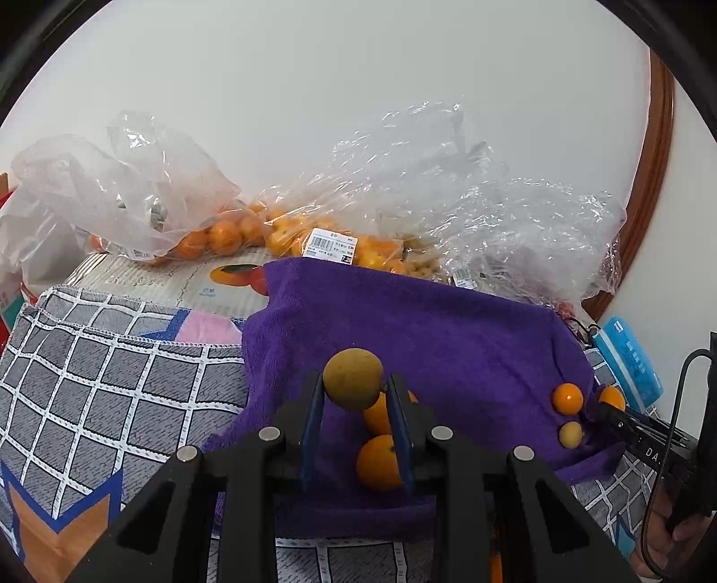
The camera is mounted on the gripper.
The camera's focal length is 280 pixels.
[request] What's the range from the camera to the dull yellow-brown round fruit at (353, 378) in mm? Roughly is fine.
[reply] About 106 millimetres
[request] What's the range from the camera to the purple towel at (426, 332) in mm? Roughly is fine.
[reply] About 255 millimetres
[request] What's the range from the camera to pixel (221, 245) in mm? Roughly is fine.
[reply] About 273 millimetres
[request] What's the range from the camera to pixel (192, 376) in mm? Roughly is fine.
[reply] About 164 millimetres
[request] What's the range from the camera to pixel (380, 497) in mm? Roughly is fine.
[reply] About 128 millimetres
